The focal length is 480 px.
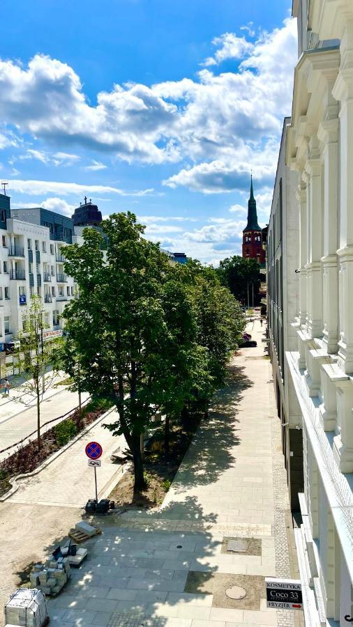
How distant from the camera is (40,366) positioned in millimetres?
23812

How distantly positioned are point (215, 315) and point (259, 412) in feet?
21.5

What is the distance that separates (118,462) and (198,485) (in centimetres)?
466

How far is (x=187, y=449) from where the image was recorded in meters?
22.9

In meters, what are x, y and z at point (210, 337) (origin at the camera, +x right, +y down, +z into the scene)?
(1.93, 1.37, 27.61)

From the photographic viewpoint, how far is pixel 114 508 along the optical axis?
1700 cm

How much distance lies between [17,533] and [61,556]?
9.48ft

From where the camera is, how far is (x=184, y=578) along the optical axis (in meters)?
12.6

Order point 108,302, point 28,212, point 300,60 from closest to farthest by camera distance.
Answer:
point 300,60 → point 108,302 → point 28,212

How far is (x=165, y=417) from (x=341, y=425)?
2034cm

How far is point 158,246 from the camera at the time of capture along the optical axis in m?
17.9

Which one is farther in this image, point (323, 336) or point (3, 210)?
point (3, 210)

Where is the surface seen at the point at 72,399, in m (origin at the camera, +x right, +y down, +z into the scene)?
(-7.38, 6.14, 34.50)

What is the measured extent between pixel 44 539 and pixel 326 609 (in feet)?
33.0

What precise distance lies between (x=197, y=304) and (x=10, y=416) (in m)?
13.7

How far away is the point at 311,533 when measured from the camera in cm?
1012

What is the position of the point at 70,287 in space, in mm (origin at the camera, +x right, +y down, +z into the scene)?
(-12022, -2956, 54719)

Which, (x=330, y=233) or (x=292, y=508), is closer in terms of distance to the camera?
(x=330, y=233)

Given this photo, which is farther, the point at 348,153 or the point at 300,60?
the point at 300,60

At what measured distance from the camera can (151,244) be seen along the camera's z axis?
57.6 ft

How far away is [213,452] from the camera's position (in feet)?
73.5

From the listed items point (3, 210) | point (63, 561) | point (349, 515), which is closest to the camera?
point (349, 515)

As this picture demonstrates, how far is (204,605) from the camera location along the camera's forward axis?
11477mm
